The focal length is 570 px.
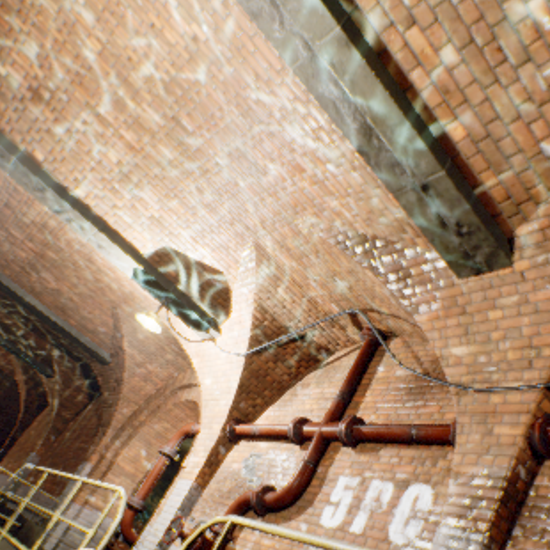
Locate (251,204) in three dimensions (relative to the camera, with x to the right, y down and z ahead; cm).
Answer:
(-25, -75, 679)

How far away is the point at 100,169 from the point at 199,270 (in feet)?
5.79

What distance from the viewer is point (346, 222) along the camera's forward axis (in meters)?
6.01

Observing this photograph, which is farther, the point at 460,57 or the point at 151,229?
the point at 151,229

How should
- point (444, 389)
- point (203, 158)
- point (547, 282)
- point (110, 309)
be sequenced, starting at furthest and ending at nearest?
point (110, 309) → point (203, 158) → point (444, 389) → point (547, 282)

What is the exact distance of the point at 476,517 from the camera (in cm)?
417

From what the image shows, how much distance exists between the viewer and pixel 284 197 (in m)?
6.36

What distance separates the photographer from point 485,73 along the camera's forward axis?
13.3 feet

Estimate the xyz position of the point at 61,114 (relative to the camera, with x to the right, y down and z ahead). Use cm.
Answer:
(-243, -177, 712)

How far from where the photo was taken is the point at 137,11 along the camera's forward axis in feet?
18.0

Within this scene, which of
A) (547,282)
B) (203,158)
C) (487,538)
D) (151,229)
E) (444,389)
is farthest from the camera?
(151,229)

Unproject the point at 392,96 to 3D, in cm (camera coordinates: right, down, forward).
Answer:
(85, -122, 425)

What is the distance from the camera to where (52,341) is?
15378 millimetres

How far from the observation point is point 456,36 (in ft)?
13.0

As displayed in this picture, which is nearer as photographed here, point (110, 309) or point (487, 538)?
point (487, 538)

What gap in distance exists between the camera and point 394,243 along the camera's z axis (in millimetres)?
5716

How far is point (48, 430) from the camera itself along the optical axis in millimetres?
16347

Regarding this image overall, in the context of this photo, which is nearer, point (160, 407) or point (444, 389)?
point (444, 389)

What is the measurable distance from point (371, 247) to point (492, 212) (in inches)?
59.7

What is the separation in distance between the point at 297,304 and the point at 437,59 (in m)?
4.17

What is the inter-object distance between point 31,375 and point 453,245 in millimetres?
18004

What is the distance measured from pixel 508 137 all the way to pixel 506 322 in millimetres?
1529

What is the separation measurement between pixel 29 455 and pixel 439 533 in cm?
1616
